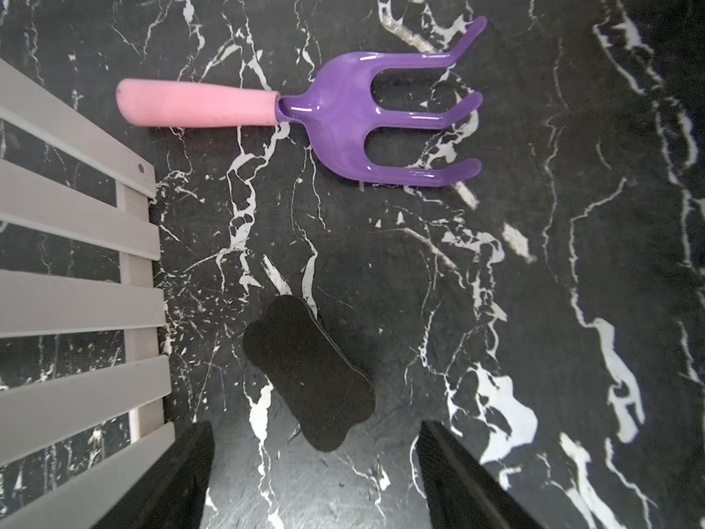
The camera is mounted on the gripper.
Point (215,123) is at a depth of 17.5 cm.
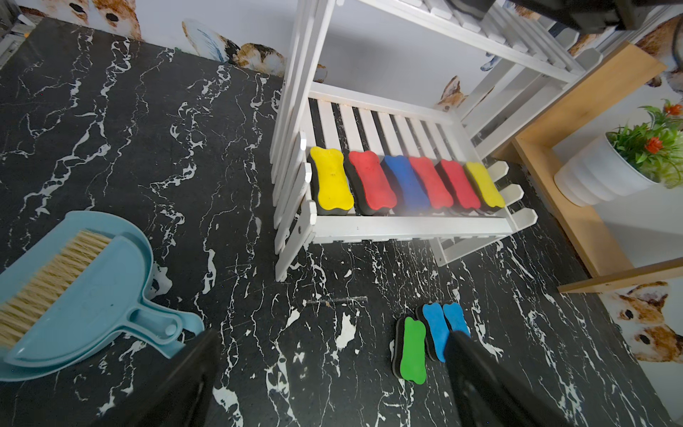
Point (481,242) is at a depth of 35.3 cm.
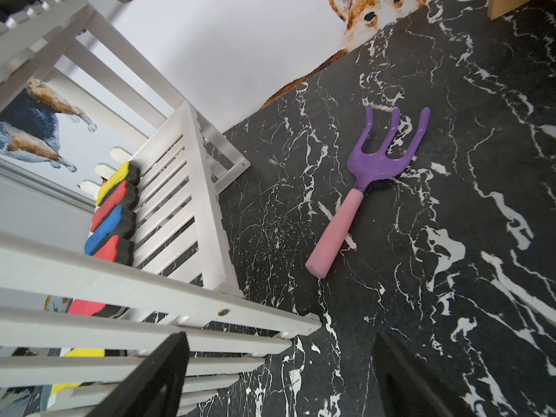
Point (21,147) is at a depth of 60.8 cm.
